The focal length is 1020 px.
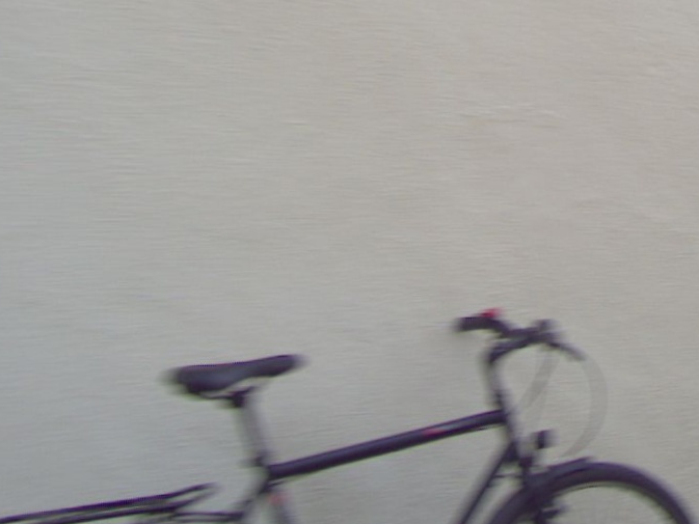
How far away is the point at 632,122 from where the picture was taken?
116 inches

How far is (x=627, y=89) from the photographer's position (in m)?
2.92

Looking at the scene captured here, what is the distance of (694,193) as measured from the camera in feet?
9.89

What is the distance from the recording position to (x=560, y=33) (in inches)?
112

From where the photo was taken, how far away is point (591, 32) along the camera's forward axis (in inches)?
113

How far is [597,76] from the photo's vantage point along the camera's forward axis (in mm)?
2868
